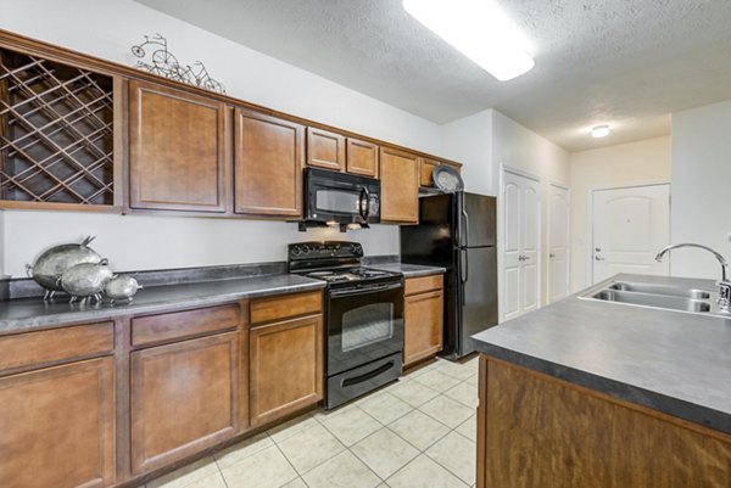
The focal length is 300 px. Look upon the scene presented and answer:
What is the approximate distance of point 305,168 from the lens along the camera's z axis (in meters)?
2.27

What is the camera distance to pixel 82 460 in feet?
4.32

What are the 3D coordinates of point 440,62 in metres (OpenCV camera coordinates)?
(0.62, -1.51, 2.51)

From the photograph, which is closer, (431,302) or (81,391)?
(81,391)

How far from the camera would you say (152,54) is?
1.95m

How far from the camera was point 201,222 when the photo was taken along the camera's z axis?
6.94 feet

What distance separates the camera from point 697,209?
3299 millimetres

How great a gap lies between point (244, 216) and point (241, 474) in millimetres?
1464

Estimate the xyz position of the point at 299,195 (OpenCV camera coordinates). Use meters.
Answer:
(-0.49, -0.36, 2.25)

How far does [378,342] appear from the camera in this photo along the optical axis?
7.73 ft

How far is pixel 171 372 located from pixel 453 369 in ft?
7.38

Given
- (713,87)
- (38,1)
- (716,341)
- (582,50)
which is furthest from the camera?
(713,87)

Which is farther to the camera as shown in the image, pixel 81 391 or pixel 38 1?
pixel 38 1

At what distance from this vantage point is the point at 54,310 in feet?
4.25

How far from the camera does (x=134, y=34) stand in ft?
6.19

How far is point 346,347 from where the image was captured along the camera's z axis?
216 centimetres

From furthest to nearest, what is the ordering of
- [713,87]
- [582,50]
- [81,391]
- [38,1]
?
[713,87], [582,50], [38,1], [81,391]

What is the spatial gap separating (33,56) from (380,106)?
8.63 ft

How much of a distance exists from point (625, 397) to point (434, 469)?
1.28 m

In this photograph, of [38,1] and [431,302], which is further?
[431,302]

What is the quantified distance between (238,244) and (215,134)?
2.62 ft

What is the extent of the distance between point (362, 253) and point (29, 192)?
2222 millimetres

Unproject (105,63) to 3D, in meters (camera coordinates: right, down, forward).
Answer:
(-1.32, -0.92, 1.53)
